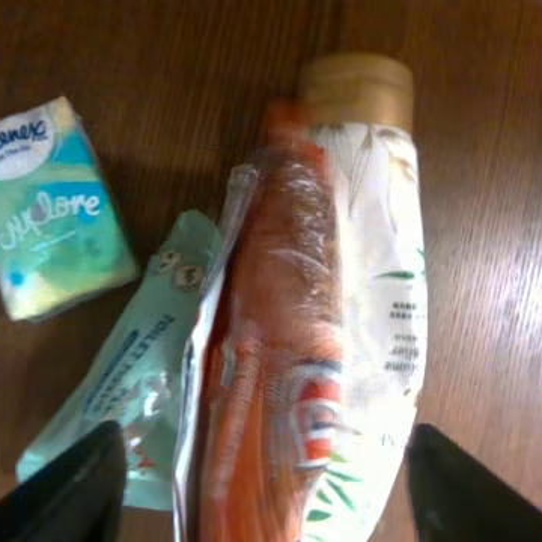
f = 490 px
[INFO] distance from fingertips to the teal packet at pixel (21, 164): 15.6 centimeters
